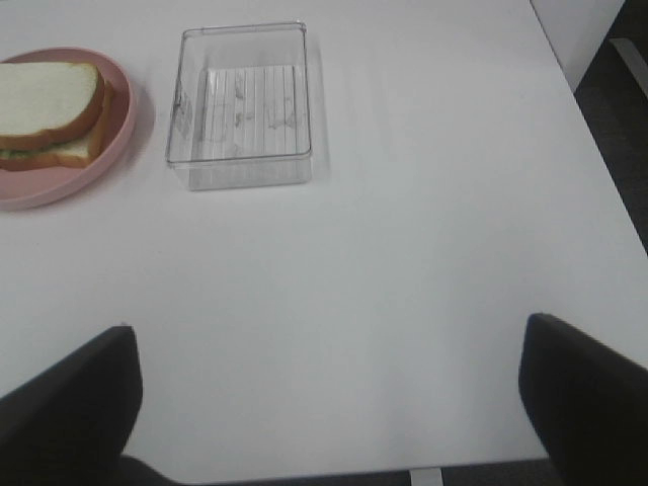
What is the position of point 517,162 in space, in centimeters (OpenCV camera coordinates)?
(19.1, -6.2, 50.2)

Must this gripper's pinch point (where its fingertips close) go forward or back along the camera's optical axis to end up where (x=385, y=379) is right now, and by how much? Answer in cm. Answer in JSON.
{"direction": "forward", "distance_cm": 27.2}

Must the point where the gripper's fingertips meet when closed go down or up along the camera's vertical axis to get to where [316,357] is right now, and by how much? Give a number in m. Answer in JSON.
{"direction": "down", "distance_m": 0.074}

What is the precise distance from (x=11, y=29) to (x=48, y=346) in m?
0.44

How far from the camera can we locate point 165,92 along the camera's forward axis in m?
0.57

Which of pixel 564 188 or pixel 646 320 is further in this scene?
pixel 564 188

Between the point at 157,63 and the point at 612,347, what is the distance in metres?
0.54

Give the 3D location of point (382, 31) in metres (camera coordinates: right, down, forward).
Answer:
(0.070, -0.232, 0.611)

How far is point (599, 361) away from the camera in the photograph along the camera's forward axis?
0.09 metres

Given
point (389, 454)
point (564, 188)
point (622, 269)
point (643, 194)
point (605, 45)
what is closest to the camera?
point (389, 454)

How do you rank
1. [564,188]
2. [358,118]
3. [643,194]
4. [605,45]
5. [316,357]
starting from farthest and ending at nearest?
[605,45] → [643,194] → [358,118] → [564,188] → [316,357]

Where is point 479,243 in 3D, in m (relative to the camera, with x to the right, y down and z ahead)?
(0.139, 0.017, 0.454)

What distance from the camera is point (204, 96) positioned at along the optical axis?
56.2cm

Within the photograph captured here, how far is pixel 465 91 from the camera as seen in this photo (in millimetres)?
555

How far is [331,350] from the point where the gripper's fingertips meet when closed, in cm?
29.3

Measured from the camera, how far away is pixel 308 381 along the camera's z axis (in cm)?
39.3

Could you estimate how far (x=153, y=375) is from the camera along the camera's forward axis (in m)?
0.40

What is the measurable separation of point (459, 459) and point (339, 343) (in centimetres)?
11.8

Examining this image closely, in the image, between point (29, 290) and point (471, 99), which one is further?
point (471, 99)

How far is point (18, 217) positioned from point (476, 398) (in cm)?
43.9

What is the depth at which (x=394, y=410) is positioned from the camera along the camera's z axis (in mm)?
379

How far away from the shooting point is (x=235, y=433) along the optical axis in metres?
0.38

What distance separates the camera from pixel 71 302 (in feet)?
1.43

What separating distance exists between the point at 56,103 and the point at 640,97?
1570 mm

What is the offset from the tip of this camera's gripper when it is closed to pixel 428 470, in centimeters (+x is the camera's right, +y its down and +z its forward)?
(7.4, 14.1, 23.9)

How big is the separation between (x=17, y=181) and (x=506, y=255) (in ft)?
1.54
